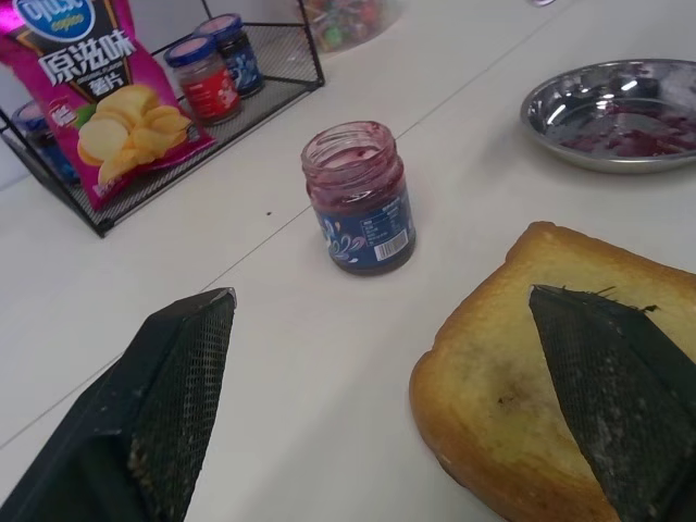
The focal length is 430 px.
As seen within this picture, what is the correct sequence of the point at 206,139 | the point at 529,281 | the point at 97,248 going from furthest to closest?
1. the point at 206,139
2. the point at 97,248
3. the point at 529,281

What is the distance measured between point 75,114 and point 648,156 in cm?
44.4

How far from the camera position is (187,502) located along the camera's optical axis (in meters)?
0.073

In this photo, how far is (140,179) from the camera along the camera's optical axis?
43.9cm

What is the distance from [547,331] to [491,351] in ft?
0.356

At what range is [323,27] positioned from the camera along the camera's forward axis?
1.859 feet

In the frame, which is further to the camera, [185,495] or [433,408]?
[433,408]

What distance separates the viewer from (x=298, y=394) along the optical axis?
0.229 metres

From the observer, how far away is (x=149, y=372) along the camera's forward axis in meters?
0.064

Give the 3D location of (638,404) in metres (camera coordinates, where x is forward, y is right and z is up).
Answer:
(0.064, 0.044, -0.021)

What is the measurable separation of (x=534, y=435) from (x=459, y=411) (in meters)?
0.029

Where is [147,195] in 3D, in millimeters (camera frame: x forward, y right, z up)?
(415, -194, 66)

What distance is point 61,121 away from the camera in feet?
1.204

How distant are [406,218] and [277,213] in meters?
0.132

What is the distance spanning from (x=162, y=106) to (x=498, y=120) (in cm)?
30.9

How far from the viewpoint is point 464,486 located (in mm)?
169

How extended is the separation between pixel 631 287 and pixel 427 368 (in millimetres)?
101

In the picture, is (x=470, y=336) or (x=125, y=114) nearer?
(x=470, y=336)

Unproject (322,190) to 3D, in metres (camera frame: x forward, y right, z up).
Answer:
(0.232, -0.014, 0.039)

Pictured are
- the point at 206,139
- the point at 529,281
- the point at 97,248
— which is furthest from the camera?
the point at 206,139

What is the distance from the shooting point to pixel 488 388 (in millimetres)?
183

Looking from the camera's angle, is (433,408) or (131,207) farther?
(131,207)

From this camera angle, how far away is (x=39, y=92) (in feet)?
1.155
